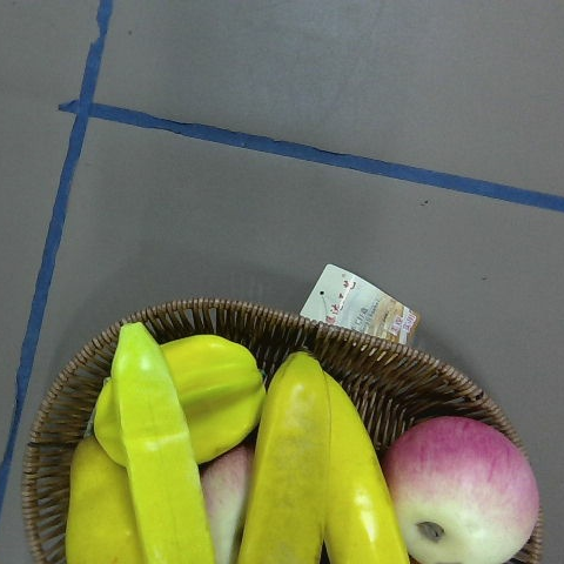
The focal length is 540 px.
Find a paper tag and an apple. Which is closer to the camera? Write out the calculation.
Paper tag: pixel (344, 300), depth ≈ 36.1 cm
Apple: pixel (462, 484), depth ≈ 27.8 cm
Depths: 27.8 < 36.1
Closer: apple
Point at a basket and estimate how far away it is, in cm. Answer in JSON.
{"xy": [400, 387], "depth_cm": 34.7}
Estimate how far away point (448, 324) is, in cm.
36.5
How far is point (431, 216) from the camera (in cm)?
36.7
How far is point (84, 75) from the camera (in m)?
0.377
